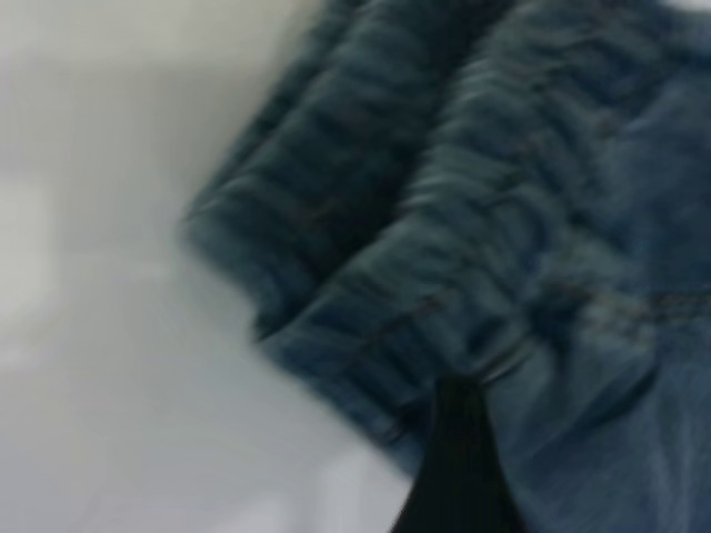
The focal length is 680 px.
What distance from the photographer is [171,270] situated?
208mm

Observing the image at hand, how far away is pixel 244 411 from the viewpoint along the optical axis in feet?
0.718

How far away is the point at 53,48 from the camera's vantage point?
194mm

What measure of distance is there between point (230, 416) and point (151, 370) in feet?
0.095

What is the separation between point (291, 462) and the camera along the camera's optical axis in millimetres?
225

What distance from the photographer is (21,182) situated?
0.193 meters

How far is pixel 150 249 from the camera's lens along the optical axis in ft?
0.675

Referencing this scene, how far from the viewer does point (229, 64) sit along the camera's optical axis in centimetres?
21.0

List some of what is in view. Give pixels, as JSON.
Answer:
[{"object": "ruched waistband", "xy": [444, 257]}]

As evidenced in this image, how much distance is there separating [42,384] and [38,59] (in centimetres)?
9.3

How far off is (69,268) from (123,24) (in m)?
0.072

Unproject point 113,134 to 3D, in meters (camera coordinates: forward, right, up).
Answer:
(0.200, -0.073, 0.041)

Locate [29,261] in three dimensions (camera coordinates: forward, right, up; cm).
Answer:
(19.5, -9.5, 0.4)

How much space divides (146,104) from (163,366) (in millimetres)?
79

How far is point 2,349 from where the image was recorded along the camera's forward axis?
195 mm
